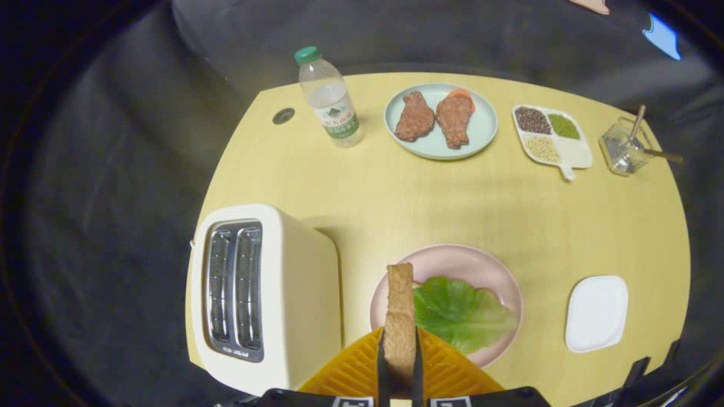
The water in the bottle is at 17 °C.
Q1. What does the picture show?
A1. A gripper holds a piece of bread over a pink plate of lettuce on a table with a toaster, a bottle, a plate of meat and a divided dish.

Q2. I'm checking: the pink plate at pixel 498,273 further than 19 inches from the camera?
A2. No

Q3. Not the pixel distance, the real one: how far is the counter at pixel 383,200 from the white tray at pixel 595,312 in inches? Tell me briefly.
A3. It comes to 16.3 inches.

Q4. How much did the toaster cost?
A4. The photo can't tell me what the toaster cost.

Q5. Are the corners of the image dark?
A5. Yes, the corners are dark, especially on the left side.

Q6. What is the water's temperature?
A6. 17 °C

